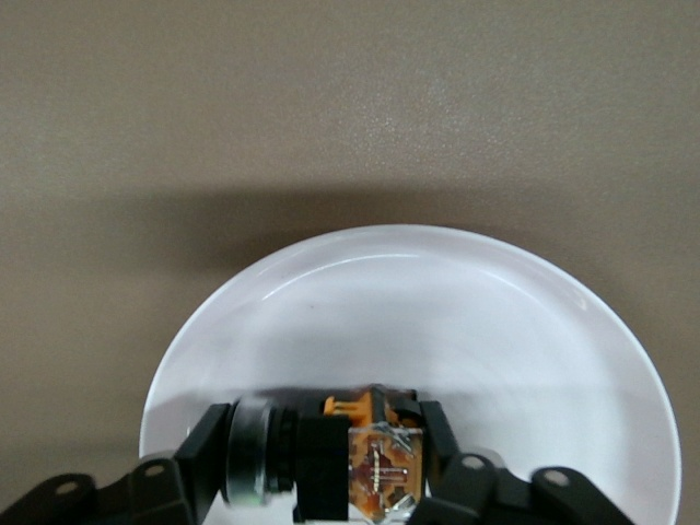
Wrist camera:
[request] Tell me: the orange switch at column 378, row 466 or point column 404, row 372, which is nearer the camera?
1) the orange switch at column 378, row 466
2) point column 404, row 372
[reply] 1
[request] How far from the camera would you say the plate at column 439, row 294 is?
1) 0.31 m
2) 0.15 m
[reply] 2
[request] Estimate how far the plate at column 439, row 294 lies from point column 404, row 372 in the physical scene.
1) 0.03 m
2) 0.06 m
[reply] 1
[request] Please report the distance between the lens and point column 308, row 23.
1) 0.14 m
2) 0.20 m
3) 0.30 m
[reply] 1
[request] how far away is point column 308, row 23 from the orange switch at column 378, row 466
1) 0.14 m
2) 0.05 m
3) 0.09 m
4) 0.24 m
[reply] 1
[request] distance from camera to point column 295, row 395?
1) 0.10 m
2) 0.16 m
[reply] 2
[request] closer to camera: point column 517, row 491 or point column 412, row 142?
1) point column 412, row 142
2) point column 517, row 491
[reply] 2
[request] Range to point column 509, row 174?
1) 0.07 m
2) 0.14 m
3) 0.04 m
4) 0.02 m
[reply] 2
